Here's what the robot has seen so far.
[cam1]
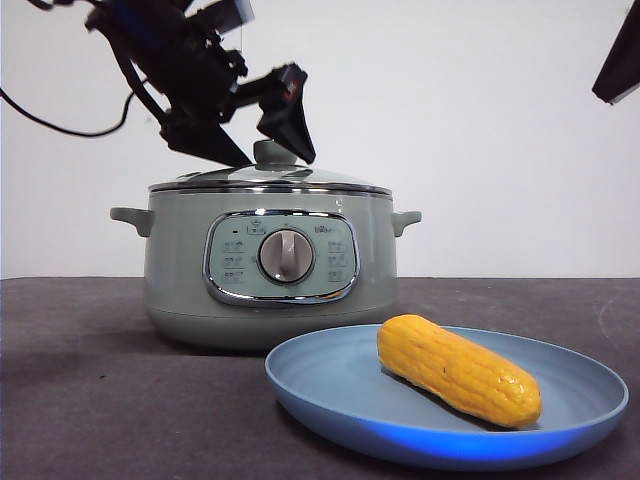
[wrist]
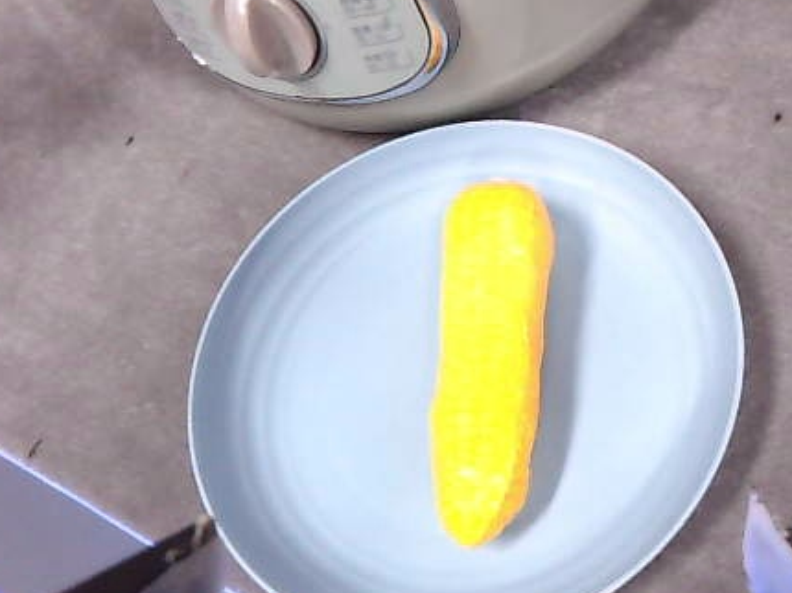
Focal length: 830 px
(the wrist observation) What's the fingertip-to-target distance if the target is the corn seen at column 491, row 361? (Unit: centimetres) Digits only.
14.4
